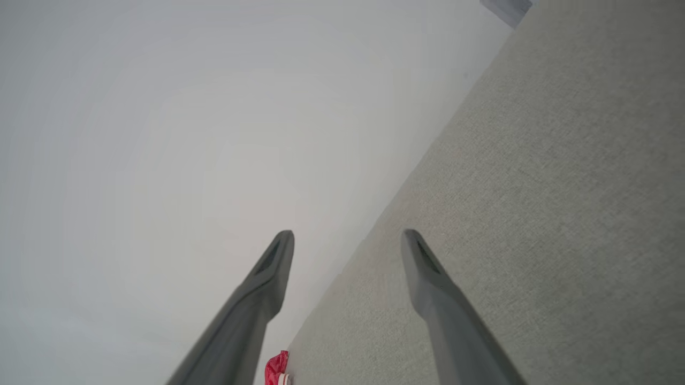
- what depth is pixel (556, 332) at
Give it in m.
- around 0.150 m
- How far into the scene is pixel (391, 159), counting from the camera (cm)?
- around 57.8 cm
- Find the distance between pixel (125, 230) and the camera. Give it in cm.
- around 61.1 cm
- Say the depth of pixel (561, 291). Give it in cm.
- around 15.6 cm
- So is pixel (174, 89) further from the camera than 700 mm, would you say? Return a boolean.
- false
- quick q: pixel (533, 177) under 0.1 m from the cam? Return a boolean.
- false
